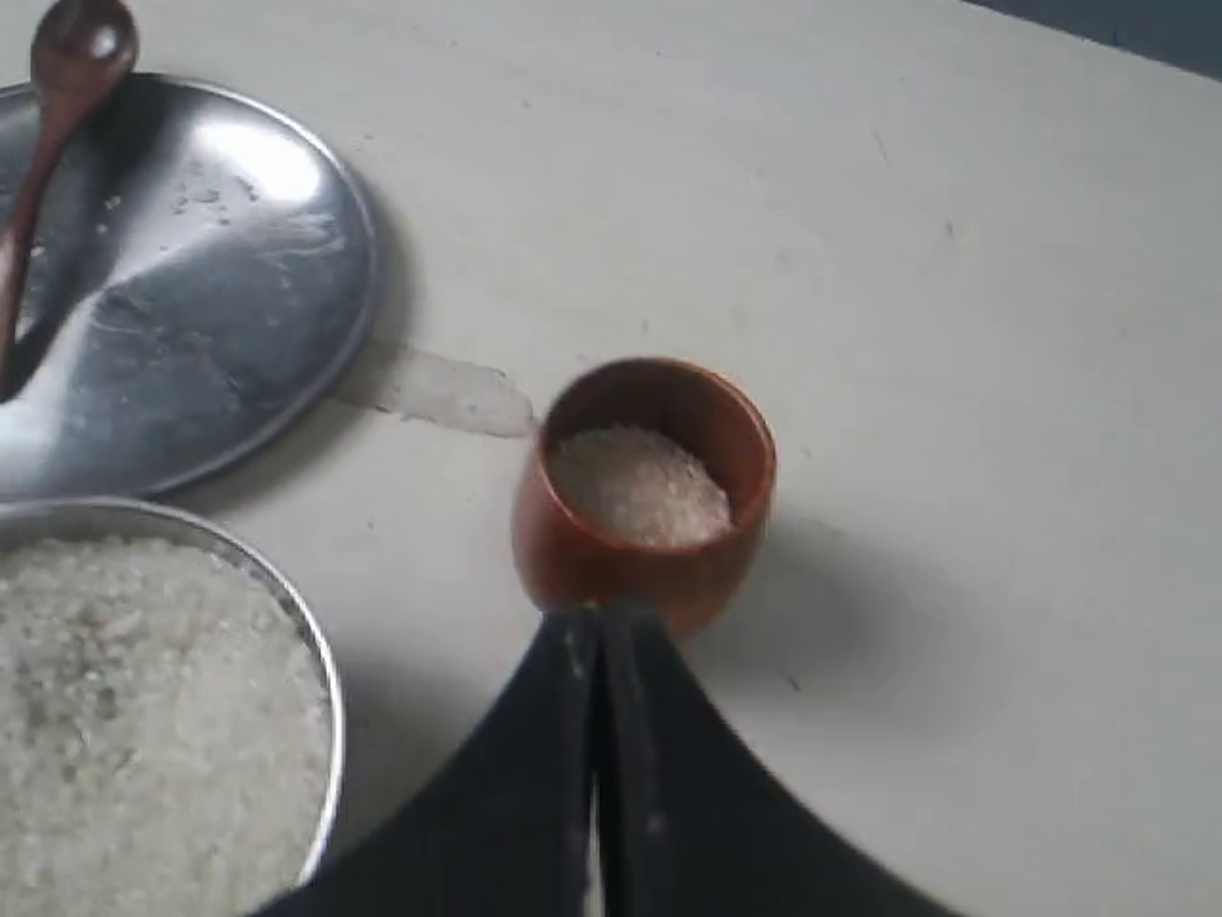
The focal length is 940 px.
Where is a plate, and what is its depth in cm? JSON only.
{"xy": [197, 304], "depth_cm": 36.0}
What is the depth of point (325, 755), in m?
0.225
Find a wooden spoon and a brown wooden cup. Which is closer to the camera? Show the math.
Wooden spoon: at (86, 42), depth ≈ 38.5 cm
Brown wooden cup: at (569, 562), depth ≈ 25.0 cm
Comparison: 25.0 < 38.5
Closer to the camera: brown wooden cup
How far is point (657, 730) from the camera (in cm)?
8.5
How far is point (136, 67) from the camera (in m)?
0.429
